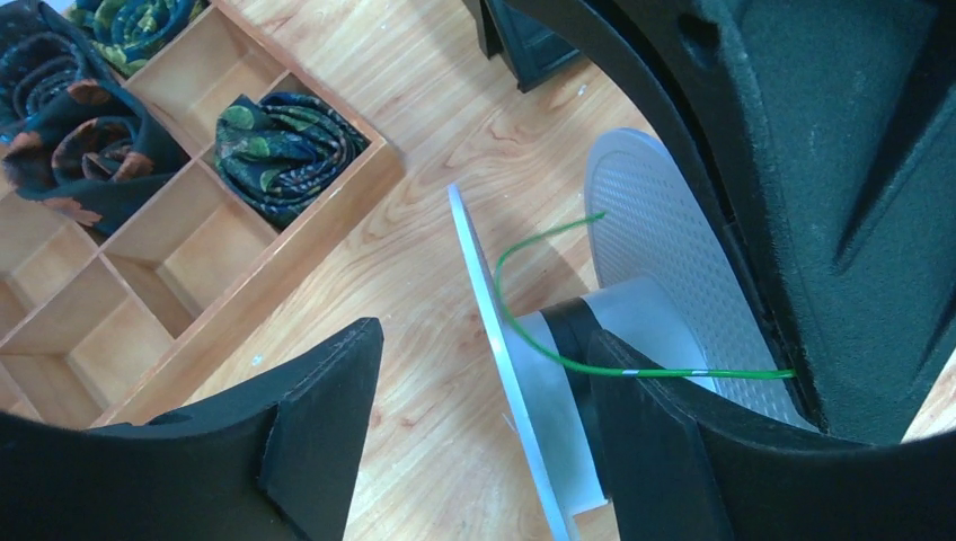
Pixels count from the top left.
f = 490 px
[INFO] fingertip-to-wooden divider tray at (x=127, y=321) distance (centimeters): 31.2
